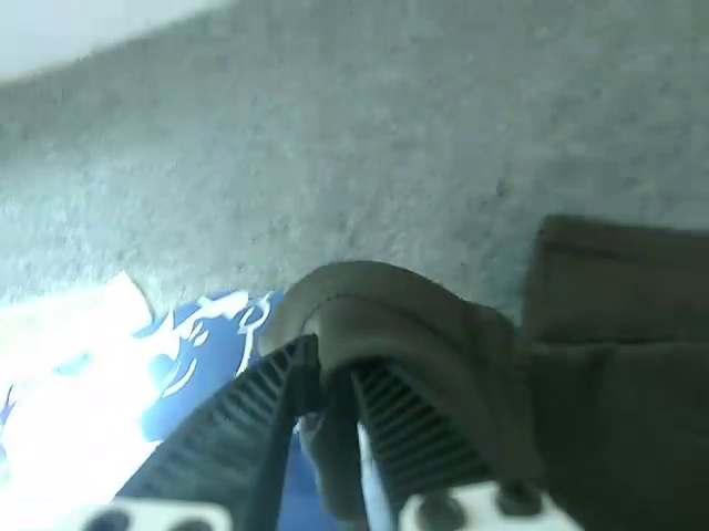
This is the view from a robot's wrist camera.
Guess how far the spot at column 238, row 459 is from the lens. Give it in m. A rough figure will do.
0.09 m.
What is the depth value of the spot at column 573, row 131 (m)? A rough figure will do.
0.30 m.
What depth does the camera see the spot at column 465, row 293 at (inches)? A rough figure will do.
12 in.
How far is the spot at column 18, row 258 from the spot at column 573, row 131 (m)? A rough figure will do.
0.42 m.
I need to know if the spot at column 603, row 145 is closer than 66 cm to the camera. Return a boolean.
True
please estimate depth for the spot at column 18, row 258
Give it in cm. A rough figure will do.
41 cm.
